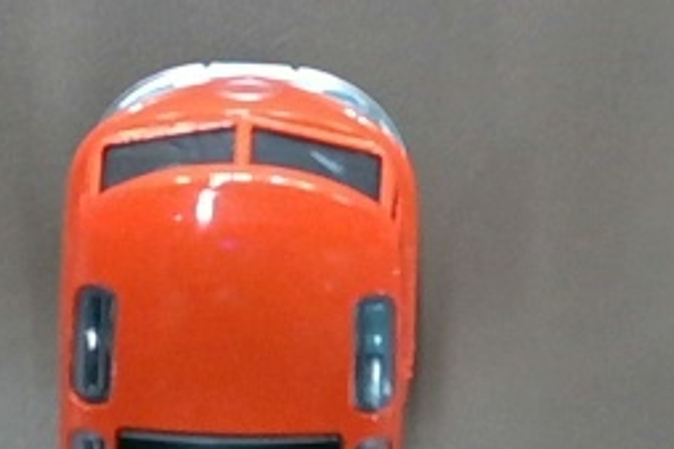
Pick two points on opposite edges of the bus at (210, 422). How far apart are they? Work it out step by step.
True size ~ 4.1 cm
Edges: (63, 421), (403, 424)
Size in the image = sqrt((403 - 63)**2 + (424 - 421)**2) = 340 px
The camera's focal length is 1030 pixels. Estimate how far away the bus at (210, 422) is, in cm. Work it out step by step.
Distance from the camera = focal length * true size / size in the image = 1030 * 4.1 / 340 = 12.4 cm
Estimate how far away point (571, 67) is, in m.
0.174
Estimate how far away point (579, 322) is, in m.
0.178
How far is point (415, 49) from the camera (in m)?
0.172
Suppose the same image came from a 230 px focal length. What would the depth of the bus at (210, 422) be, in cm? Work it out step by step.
Distance from the camera = focal length * true size / size in the image = 230 * 4.1 / 340 = 2.8 cm
